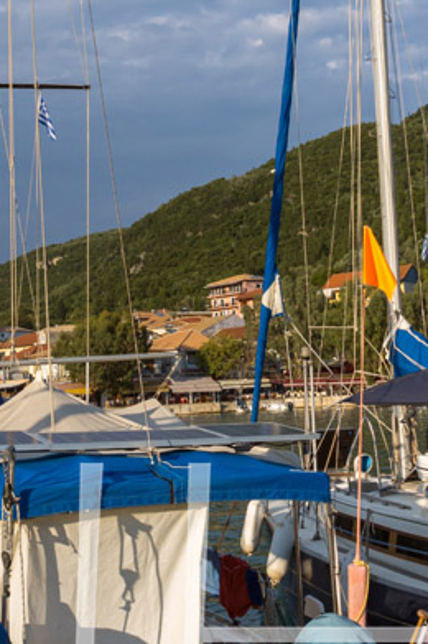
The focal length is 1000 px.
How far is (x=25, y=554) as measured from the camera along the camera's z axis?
22.6ft

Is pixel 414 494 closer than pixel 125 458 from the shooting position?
No

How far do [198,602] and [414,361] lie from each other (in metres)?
7.89

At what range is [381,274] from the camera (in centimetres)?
1335

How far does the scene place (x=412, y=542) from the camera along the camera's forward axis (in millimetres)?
13268

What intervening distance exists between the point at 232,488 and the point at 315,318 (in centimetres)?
7364

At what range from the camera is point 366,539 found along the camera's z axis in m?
14.3

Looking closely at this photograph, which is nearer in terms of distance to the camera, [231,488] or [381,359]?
[231,488]

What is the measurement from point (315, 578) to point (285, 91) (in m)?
8.20

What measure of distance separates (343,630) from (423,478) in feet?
28.1

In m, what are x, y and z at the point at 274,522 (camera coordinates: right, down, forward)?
(0.82, 2.69, 14.19)

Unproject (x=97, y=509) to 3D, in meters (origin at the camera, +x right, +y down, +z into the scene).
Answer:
(-0.78, 1.23, 6.96)

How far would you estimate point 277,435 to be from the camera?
8.26 meters

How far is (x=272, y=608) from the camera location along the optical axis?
36.9ft

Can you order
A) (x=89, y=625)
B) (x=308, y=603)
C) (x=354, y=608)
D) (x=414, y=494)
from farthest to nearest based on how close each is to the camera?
(x=414, y=494) > (x=308, y=603) > (x=354, y=608) > (x=89, y=625)

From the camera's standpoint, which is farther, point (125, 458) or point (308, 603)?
point (308, 603)

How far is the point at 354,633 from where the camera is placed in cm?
662

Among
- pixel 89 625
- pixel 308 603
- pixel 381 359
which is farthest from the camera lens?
pixel 381 359

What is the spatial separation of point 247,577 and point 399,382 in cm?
301

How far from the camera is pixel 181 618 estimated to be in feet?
23.9

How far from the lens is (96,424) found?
30.2 feet

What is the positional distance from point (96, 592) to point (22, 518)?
0.79m

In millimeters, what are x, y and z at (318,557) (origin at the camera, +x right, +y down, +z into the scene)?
(1592, 3519, 15864)
